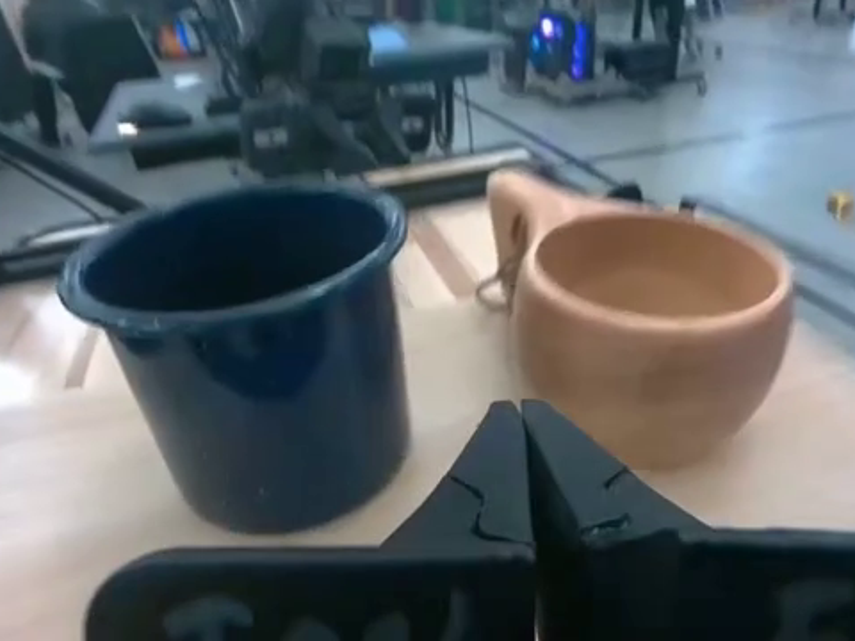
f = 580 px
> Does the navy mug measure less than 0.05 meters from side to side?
No
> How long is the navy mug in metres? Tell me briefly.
0.119 meters, roughly.
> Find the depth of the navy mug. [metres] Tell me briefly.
It's about 0.222 meters away.
